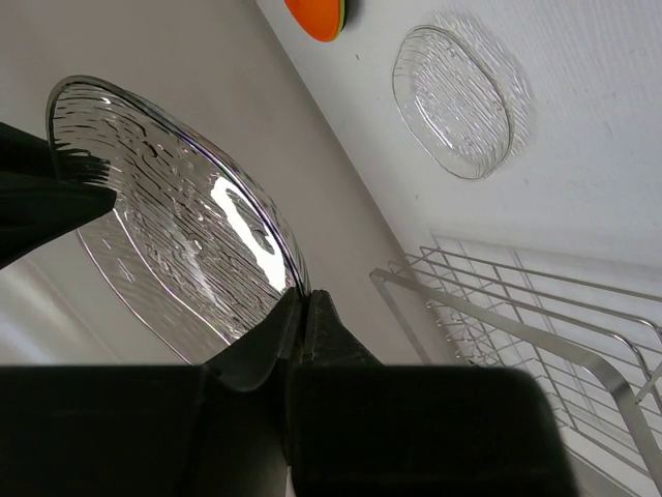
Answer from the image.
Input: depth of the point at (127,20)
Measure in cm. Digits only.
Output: 62.9
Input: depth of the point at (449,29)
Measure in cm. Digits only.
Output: 33.7
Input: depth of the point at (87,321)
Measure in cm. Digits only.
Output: 66.1
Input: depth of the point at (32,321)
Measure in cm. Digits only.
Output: 64.1
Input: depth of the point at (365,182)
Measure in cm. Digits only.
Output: 73.3
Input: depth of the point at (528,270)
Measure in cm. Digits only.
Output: 45.1
